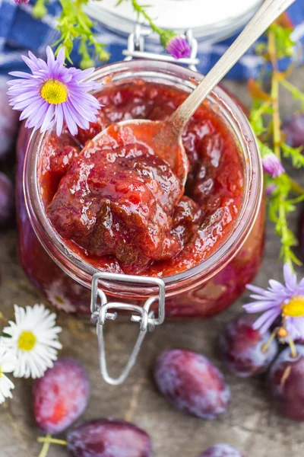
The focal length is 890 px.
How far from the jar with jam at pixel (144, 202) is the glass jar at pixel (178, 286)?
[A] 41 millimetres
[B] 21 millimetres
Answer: A
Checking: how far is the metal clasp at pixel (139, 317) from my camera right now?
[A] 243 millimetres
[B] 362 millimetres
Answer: B
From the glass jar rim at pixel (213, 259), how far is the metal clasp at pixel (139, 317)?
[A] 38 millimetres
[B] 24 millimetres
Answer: A
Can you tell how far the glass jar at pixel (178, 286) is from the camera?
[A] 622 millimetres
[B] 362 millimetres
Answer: B
